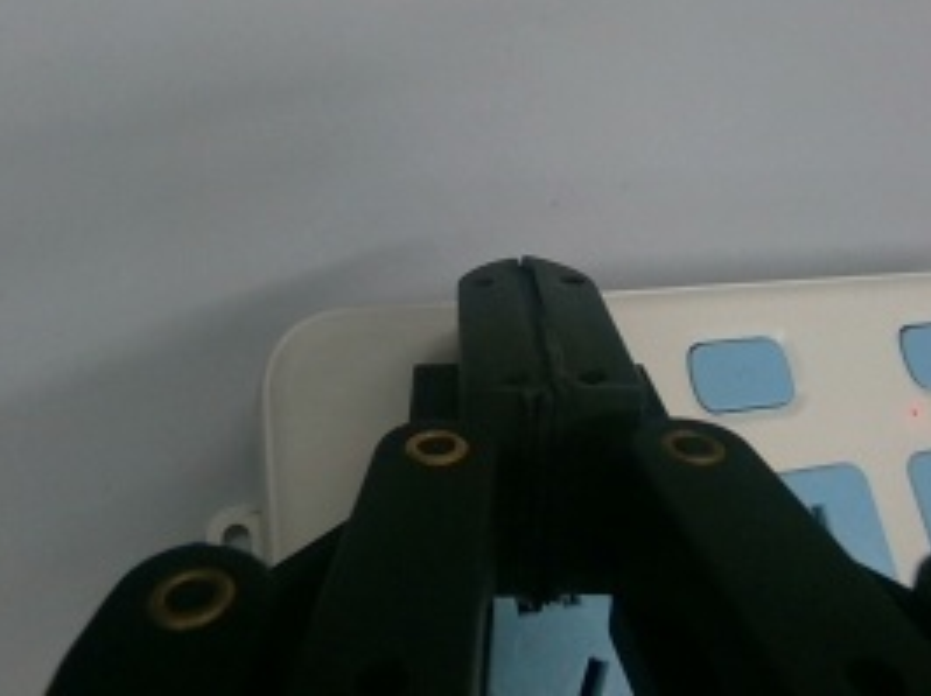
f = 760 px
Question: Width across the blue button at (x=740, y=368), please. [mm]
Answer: roughly 12 millimetres

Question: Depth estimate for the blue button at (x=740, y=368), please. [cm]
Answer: roughly 12.1 centimetres

